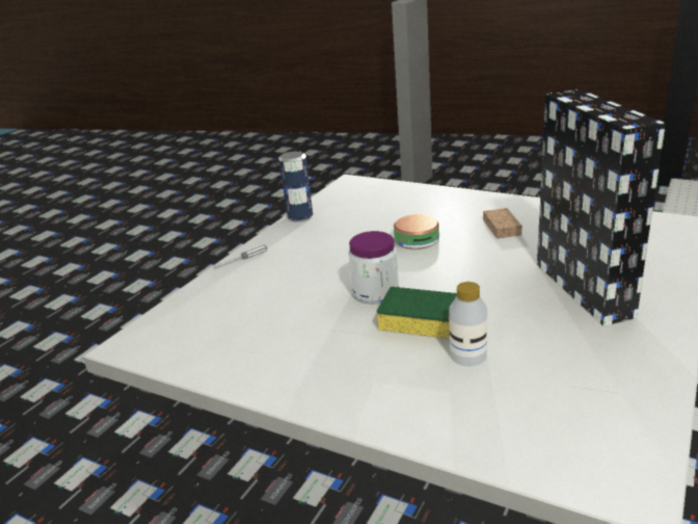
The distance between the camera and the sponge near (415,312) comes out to 91.6 cm.
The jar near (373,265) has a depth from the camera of 97.5 cm.
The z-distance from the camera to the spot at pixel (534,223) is 121.5 cm.
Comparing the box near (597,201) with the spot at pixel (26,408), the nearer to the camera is the box near (597,201).
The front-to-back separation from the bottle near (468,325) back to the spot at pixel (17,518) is 96.9 cm.
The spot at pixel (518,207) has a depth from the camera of 128.5 cm.
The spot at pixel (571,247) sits 94.5 cm from the camera.
